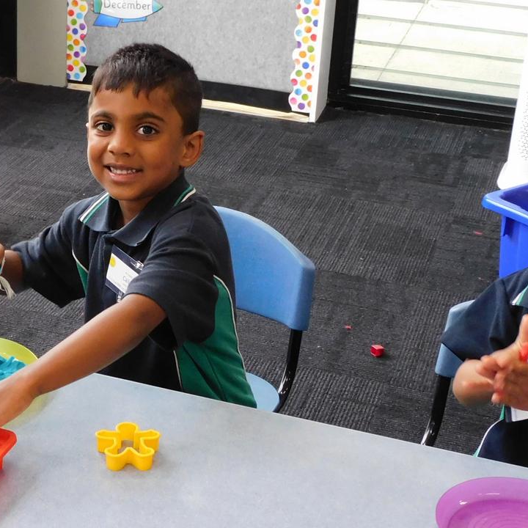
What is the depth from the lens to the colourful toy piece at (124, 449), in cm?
86.7
